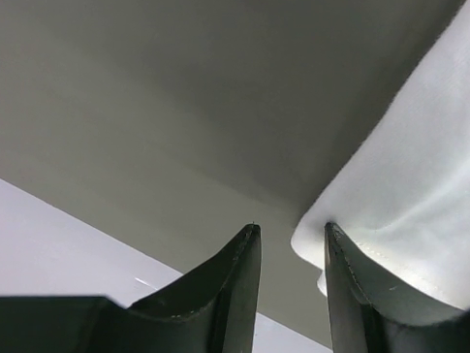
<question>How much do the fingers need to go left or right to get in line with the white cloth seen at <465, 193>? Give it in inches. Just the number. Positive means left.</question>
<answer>-1.8</answer>
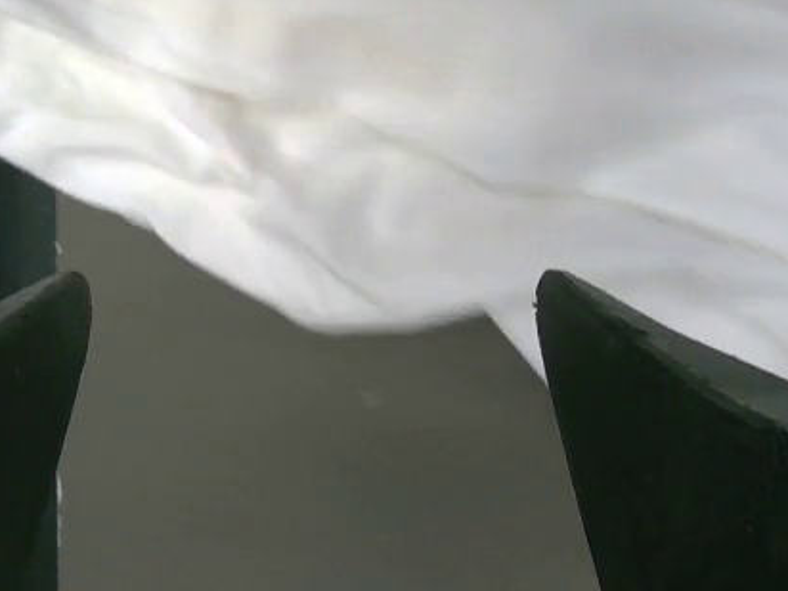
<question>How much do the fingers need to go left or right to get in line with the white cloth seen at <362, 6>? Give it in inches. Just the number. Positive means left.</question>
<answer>-0.6</answer>
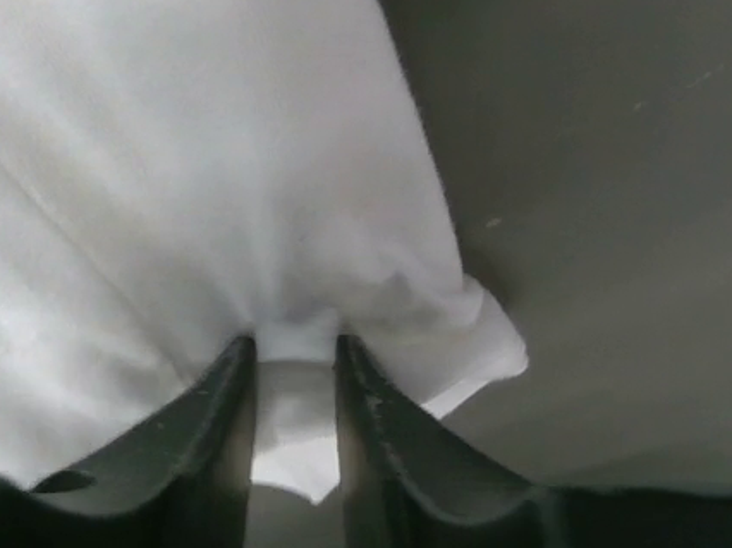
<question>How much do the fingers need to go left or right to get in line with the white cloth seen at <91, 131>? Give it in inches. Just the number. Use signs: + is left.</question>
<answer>1.3</answer>
